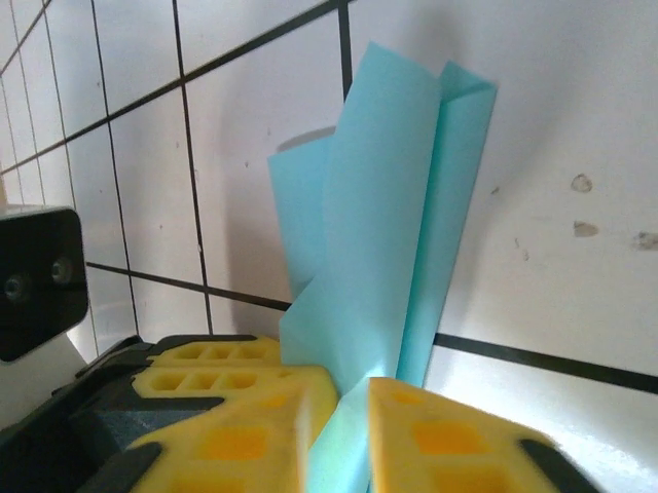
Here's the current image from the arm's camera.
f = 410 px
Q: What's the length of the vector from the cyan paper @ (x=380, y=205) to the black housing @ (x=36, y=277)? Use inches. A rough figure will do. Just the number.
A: 4
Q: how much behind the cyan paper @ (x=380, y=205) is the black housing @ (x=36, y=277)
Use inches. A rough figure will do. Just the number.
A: 1
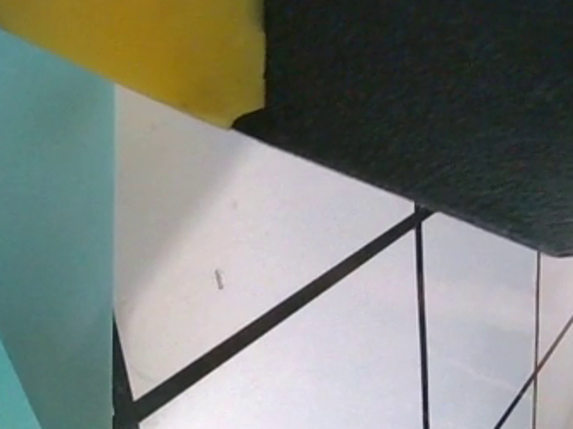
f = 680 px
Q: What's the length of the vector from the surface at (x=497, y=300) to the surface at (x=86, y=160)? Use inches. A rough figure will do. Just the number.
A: 7
